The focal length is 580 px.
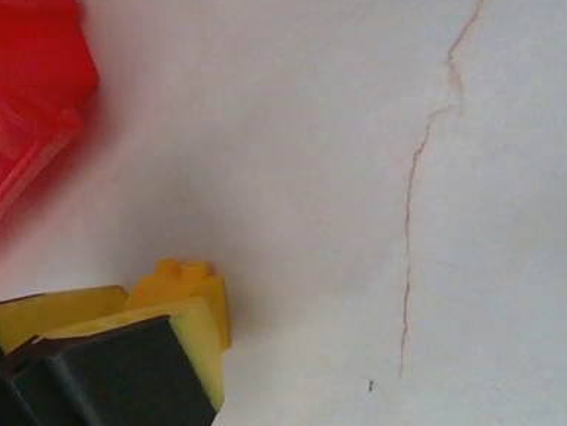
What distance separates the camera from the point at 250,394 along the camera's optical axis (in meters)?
0.211

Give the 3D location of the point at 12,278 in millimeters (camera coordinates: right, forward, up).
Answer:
(-168, 340, -40)

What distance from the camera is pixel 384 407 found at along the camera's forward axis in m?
0.172

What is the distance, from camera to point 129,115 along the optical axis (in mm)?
233

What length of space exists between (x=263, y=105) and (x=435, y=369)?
0.094m

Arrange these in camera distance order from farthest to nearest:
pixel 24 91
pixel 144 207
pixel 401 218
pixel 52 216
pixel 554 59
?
1. pixel 52 216
2. pixel 144 207
3. pixel 24 91
4. pixel 401 218
5. pixel 554 59

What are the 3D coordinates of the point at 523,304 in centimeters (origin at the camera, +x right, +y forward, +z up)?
(5.7, 14.2, -2.2)

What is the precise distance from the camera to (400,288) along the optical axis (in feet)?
0.535

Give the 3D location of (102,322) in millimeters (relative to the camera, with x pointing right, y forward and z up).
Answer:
(-54, 166, -33)

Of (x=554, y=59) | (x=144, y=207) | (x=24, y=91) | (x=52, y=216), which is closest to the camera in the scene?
(x=554, y=59)

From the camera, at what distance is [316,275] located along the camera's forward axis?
18.2cm

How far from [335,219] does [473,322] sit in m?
0.048

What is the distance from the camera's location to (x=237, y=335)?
0.211m

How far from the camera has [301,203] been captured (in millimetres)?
182

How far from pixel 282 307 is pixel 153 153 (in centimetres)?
8.2

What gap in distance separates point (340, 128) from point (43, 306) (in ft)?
0.446

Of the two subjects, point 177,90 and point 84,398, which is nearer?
point 84,398

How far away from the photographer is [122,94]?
0.234 metres

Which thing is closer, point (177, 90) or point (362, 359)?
point (362, 359)

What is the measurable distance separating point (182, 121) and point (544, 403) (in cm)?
14.5

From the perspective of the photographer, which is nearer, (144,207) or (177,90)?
(177,90)

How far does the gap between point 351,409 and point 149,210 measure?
0.113 metres

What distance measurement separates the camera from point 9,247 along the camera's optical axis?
1.095ft
